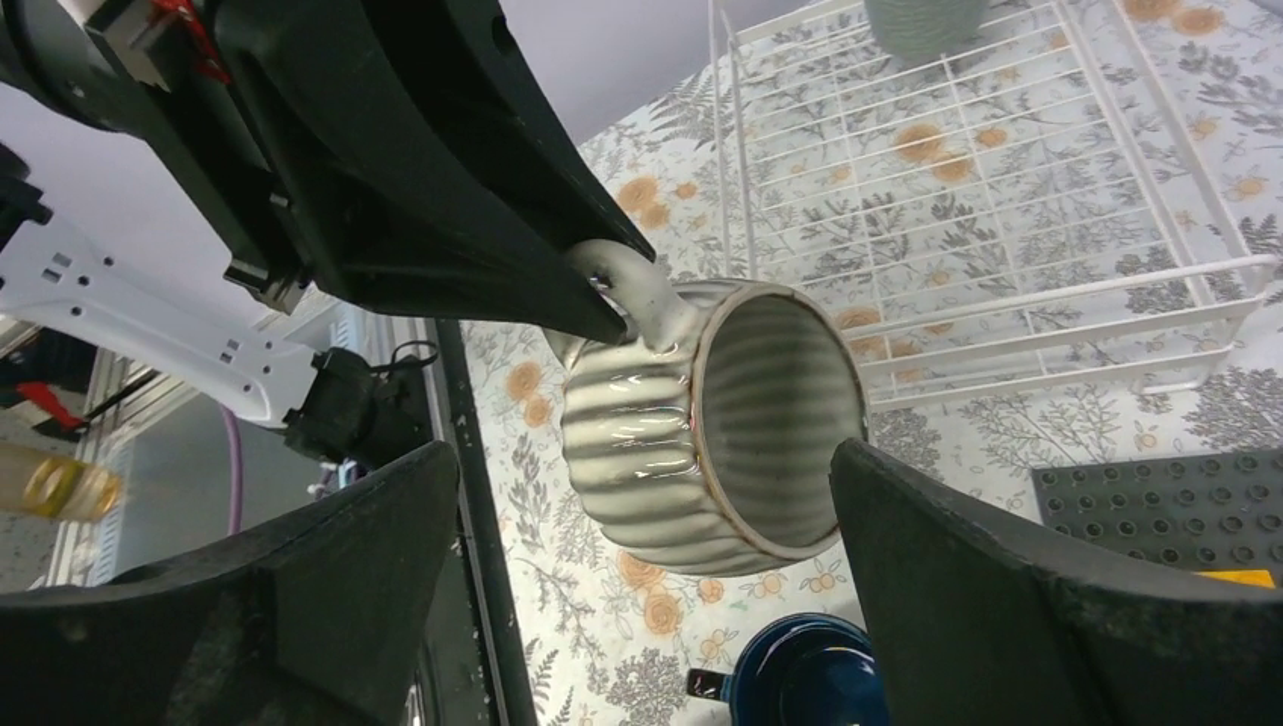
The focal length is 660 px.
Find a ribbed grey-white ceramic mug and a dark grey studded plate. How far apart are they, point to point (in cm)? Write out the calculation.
Ribbed grey-white ceramic mug: at (742, 362), depth: about 23.7 cm
Dark grey studded plate: at (1182, 513), depth: about 36.1 cm
Gap across the image: about 27.7 cm
Depth gap = 36.1 - 23.7 = 12.4 cm
Straight-line distance = sqrt(gap across the image^2 + depth gap^2) = sqrt(27.7^2 + 12.4^2) = 30.3 cm
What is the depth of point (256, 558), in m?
0.080
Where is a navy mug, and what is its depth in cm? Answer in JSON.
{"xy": [804, 679], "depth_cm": 40.1}
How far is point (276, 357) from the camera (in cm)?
48.4
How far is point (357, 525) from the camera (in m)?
0.098
